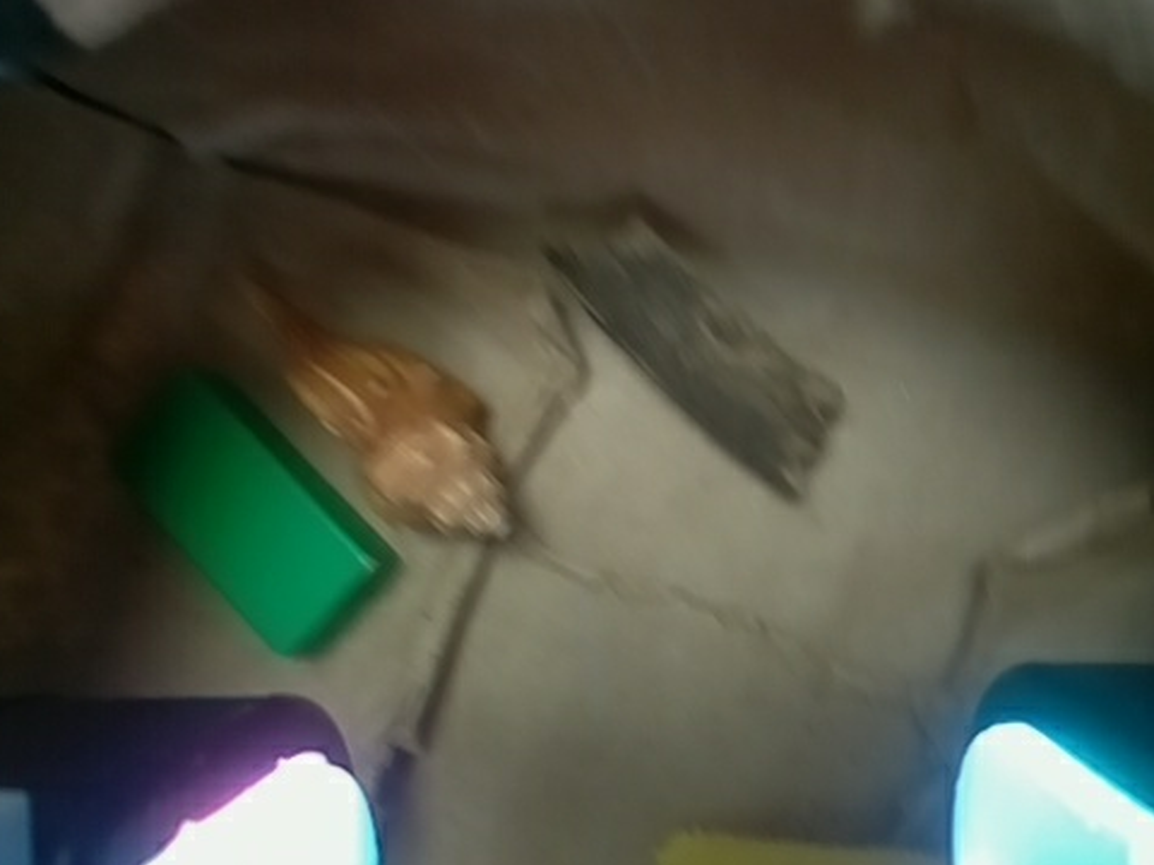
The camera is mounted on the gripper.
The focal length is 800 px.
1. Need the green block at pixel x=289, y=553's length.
~0.063 meters
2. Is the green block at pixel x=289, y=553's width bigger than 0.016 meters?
Yes
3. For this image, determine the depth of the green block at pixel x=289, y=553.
~0.163 meters
